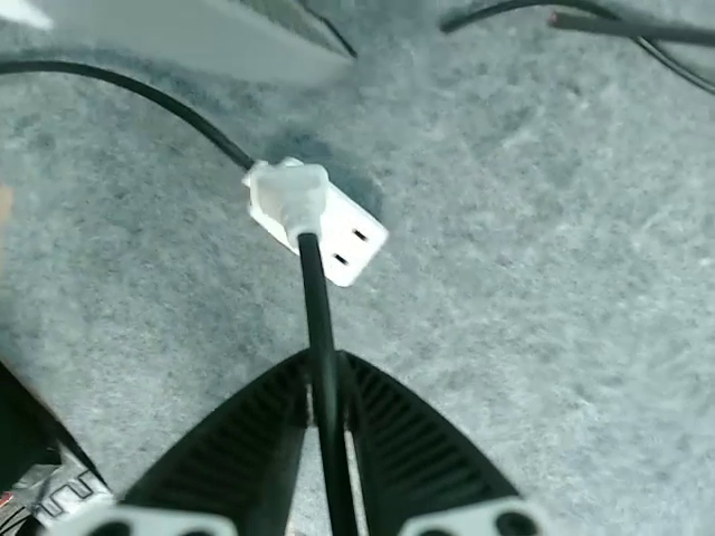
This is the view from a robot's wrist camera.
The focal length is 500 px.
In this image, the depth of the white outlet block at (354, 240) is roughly 0.198 m.
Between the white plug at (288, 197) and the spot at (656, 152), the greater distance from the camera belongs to the spot at (656, 152).
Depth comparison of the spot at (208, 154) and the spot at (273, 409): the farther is the spot at (208, 154).
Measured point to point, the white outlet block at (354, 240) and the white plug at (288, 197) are 0.055 m apart.
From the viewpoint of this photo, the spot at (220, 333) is 0.220 m away.
